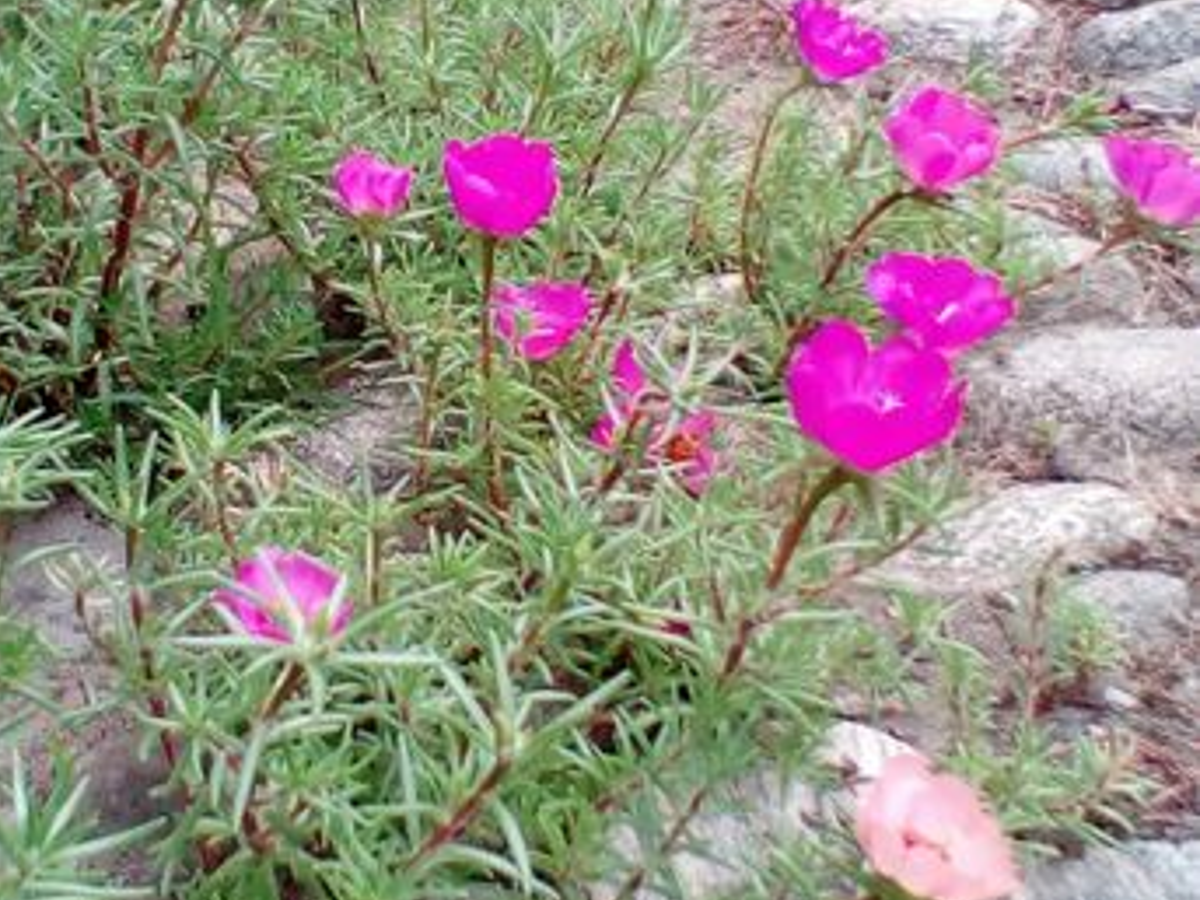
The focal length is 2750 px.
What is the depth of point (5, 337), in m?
0.989
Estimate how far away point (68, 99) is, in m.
1.008
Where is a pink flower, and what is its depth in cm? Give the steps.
Position in the image: (872, 397)
Edges: (788, 372), (960, 421)
Span in pixels = √((960 - 788)² + (421 - 372)²) = 179 px
Physical span ≈ 4.3 cm
Depth = focal length · physical span / span in pixels = 2750 · 4.3 / 179 = 66.1 cm
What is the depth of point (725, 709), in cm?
74.3
